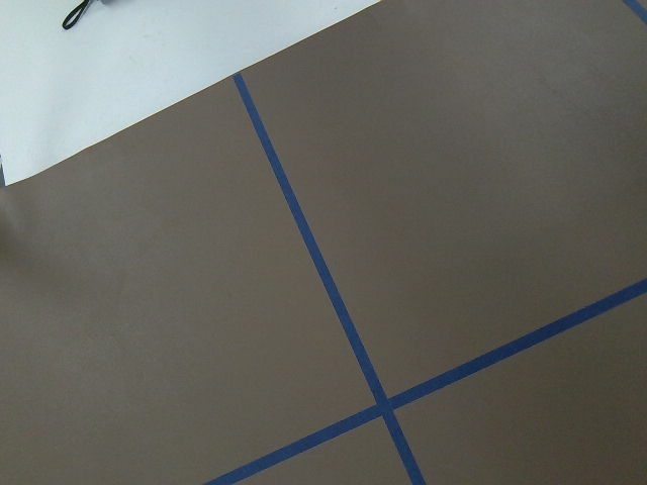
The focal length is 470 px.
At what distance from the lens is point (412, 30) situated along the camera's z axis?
1.694 feet

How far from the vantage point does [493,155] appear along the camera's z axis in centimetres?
45.1

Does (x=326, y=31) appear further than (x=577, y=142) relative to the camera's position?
Yes

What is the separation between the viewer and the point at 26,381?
1.544 ft

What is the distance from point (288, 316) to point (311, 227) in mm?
90

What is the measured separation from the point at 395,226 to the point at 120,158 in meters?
0.325

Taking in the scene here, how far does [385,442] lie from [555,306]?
0.182 m

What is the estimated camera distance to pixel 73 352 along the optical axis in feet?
1.545

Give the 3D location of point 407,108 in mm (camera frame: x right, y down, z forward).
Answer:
(87, -141, 486)

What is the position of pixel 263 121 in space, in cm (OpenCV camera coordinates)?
(-6.7, -13.6, 51.6)

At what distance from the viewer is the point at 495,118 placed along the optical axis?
463 millimetres

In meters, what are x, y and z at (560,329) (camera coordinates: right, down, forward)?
(0.196, 0.070, 0.389)

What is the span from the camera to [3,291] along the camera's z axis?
51.1 centimetres

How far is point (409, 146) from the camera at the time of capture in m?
0.472

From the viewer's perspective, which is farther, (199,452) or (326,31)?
(326,31)

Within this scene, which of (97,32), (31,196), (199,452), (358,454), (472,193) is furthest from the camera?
(97,32)

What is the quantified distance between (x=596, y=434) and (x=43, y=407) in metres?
0.494

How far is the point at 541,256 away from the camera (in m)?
0.412

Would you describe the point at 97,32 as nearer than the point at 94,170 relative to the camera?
No

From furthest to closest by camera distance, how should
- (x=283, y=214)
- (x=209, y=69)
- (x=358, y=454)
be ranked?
(x=209, y=69), (x=283, y=214), (x=358, y=454)

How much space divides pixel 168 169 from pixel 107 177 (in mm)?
75

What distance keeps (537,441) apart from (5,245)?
1.884ft

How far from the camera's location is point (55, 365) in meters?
0.470
